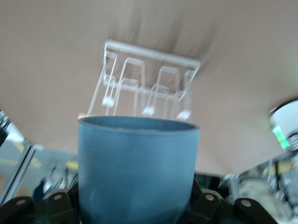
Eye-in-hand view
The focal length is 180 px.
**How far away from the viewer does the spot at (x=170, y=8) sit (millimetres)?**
roughly 344 millimetres

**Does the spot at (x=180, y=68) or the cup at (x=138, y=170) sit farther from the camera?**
the spot at (x=180, y=68)

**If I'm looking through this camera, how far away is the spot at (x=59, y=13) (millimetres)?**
roughly 370 millimetres

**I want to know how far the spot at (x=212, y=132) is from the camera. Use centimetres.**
roughly 69.4 centimetres

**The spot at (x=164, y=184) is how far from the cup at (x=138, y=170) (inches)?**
roughly 0.6 inches

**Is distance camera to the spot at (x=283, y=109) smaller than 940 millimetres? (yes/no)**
yes

